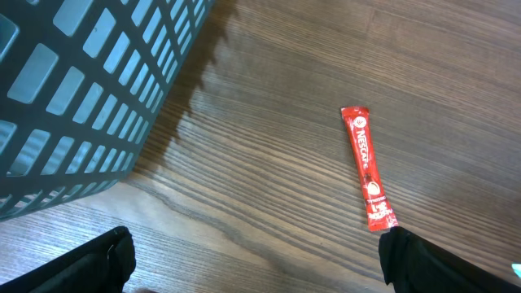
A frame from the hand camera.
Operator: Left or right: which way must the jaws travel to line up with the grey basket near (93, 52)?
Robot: left
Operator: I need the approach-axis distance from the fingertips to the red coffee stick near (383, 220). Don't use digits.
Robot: seven inches
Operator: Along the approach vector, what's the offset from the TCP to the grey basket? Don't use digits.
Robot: three inches
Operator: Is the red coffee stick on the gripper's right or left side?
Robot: right
